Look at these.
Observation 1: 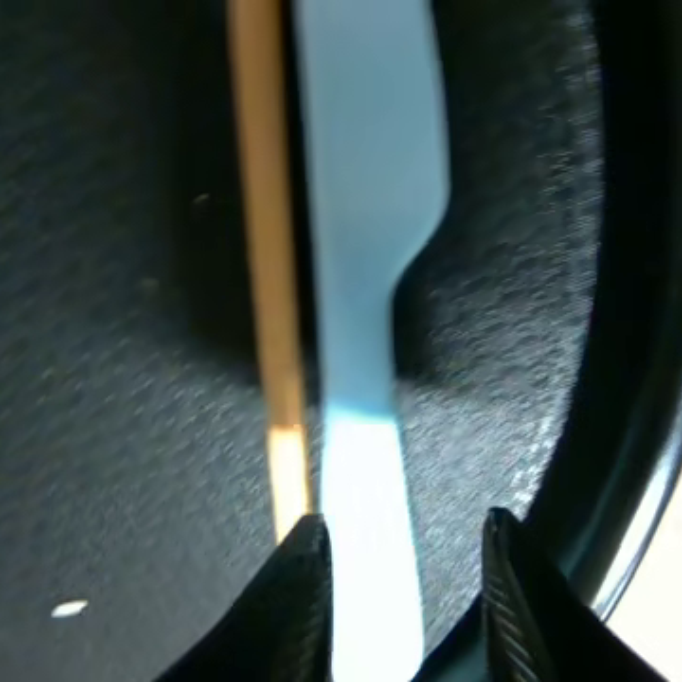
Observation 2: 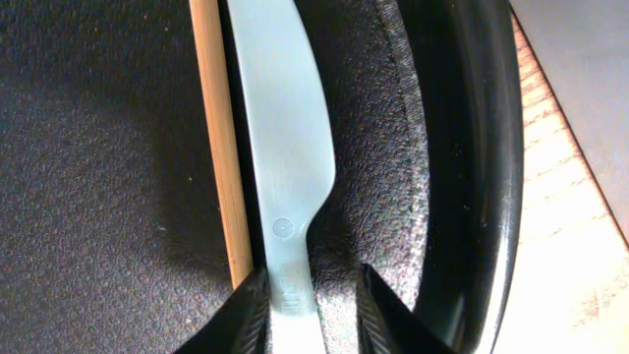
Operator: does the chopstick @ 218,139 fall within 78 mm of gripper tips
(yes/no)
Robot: Yes.
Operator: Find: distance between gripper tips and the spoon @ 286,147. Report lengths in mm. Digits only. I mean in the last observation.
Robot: 43
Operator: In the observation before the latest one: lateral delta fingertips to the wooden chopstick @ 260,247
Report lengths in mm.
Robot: 26 left
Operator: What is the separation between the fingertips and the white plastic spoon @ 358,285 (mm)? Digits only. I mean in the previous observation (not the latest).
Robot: 48
